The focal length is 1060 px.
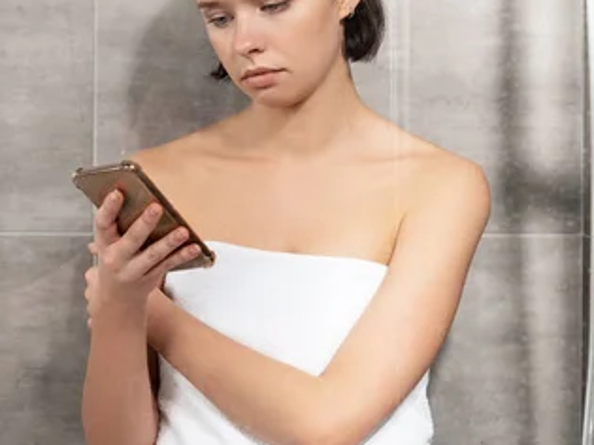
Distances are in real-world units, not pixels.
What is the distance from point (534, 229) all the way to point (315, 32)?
24 cm

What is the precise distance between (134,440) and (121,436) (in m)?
0.01

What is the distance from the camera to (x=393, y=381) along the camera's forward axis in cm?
81

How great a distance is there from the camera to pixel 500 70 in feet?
2.78

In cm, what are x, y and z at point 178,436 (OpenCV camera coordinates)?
(-9, 16, 82)

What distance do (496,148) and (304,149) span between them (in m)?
0.16

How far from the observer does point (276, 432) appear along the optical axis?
797 millimetres

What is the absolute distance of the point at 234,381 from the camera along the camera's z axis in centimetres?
80

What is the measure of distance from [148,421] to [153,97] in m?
0.25

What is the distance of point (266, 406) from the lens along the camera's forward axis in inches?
31.3

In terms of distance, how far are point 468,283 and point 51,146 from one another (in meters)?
0.35

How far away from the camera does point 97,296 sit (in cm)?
83

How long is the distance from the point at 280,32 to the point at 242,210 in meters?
0.14

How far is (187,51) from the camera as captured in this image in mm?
834

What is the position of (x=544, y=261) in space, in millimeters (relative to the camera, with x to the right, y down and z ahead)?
(200, 31, 860)

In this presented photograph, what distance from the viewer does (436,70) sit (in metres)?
0.85

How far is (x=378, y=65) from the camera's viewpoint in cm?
84

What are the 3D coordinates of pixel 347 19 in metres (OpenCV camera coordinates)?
(0.04, -0.16, 0.83)
